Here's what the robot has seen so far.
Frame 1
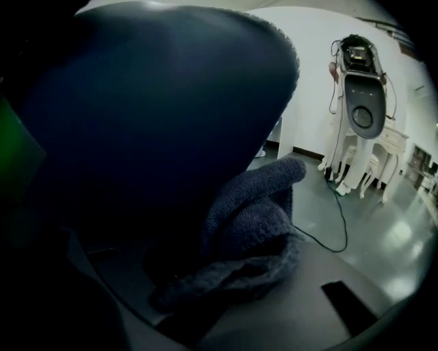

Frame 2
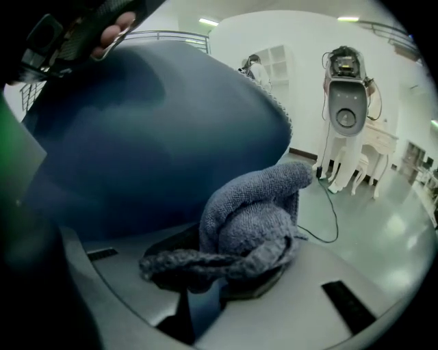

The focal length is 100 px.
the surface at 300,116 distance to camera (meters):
1.3
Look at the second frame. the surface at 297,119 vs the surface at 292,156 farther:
surface at 292,156
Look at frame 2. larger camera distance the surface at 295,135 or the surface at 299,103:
surface at 295,135
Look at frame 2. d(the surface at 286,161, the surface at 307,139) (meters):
0.6
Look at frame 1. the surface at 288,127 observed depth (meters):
1.3
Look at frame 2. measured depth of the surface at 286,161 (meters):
1.5
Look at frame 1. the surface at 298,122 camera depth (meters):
1.3
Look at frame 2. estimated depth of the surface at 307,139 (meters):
1.4
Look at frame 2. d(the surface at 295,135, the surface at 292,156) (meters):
0.4
